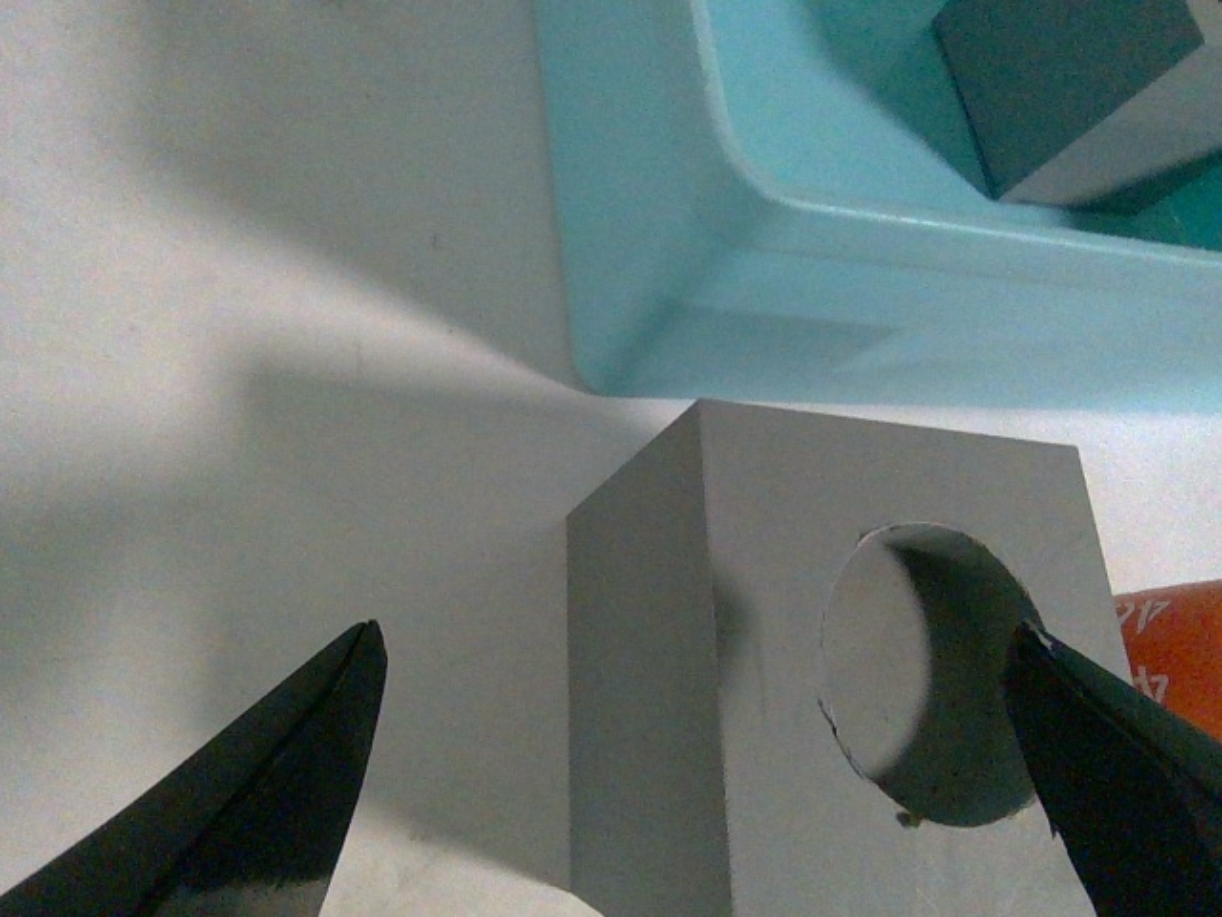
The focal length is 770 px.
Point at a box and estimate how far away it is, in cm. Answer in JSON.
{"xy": [804, 587], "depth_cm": 12.4}
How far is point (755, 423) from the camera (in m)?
0.130
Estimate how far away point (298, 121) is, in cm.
20.8
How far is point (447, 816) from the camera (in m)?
0.168
